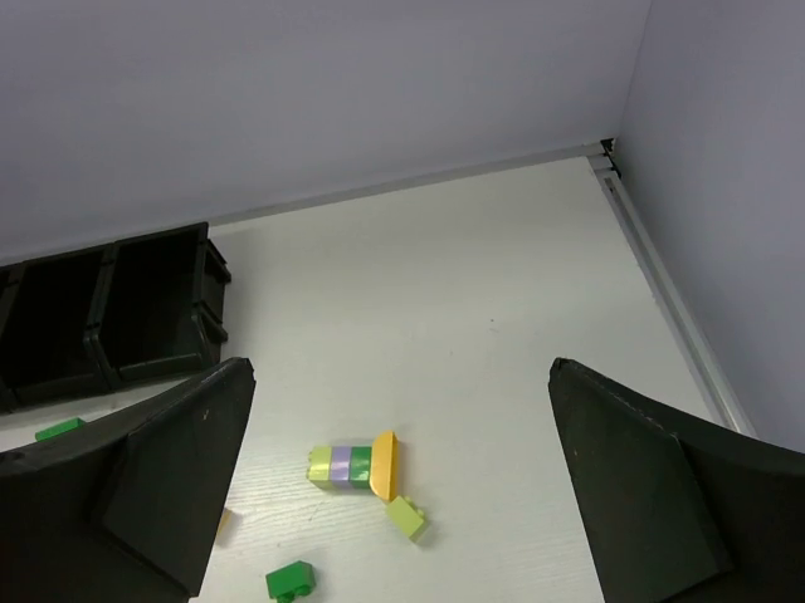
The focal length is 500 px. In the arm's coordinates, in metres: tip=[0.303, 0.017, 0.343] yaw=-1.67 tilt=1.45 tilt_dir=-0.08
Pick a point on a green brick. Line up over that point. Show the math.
Green brick: pixel (361, 452)
Spot straight below the gripper: (460, 539)
Offset right in the image: about -0.084 m
Offset up in the image: about 0.071 m
Image right, in the arm's axes = (cos(yaw), sin(yaw)) = (cos(-1.67), sin(-1.67)) = (-0.099, -0.995)
Image up, in the arm's axes = (-sin(yaw), cos(yaw)) = (0.995, -0.099)
Move = offset right * image right + offset up * image up = -0.084 * (-0.099, -0.995) + 0.071 * (0.995, -0.099) = (0.079, 0.077) m
Target = tip + move = (0.303, 0.017) + (0.079, 0.077) = (0.382, 0.094) m
Distance to move = sqrt(0.079^2 + 0.077^2) = 0.110 m
Already lined up (within 0.02 m)? 0.110 >= 0.02, so no
